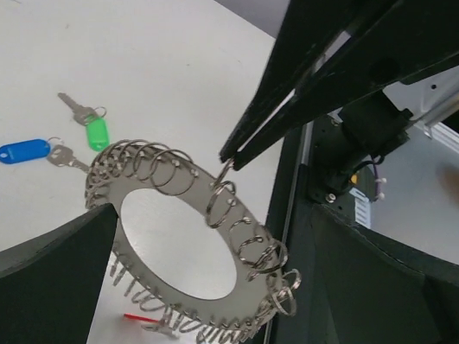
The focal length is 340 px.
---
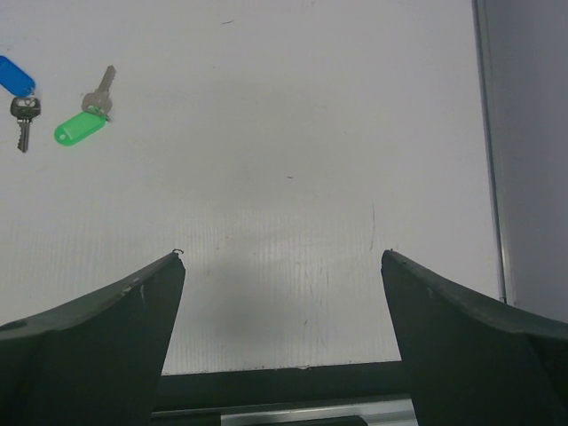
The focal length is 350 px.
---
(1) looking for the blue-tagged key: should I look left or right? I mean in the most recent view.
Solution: Left.
